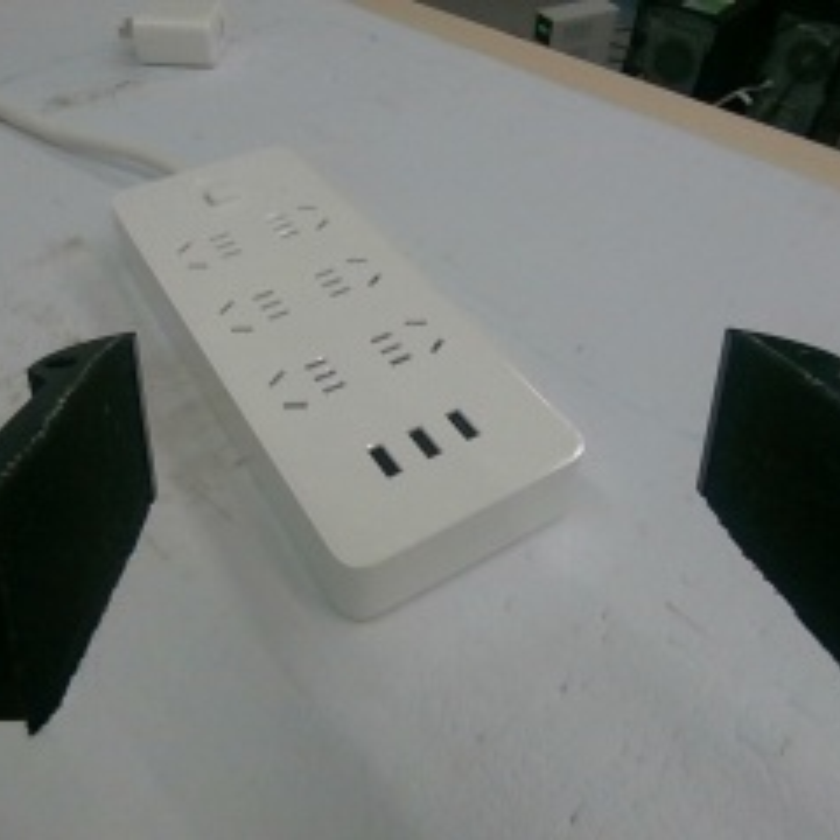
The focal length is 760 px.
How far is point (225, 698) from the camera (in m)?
0.209
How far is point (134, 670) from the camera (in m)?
0.214
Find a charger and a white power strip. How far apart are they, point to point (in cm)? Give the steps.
Charger: at (190, 43), depth: about 46.8 cm
White power strip: at (400, 435), depth: about 23.2 cm
Difference in the image plane: about 26.5 cm
Depth difference = 46.8 - 23.2 = 23.6 cm
Straight-line distance = sqrt(difference in the image plane^2 + depth difference^2) = sqrt(26.5^2 + 23.6^2) = 35.5 cm
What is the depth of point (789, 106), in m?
1.536
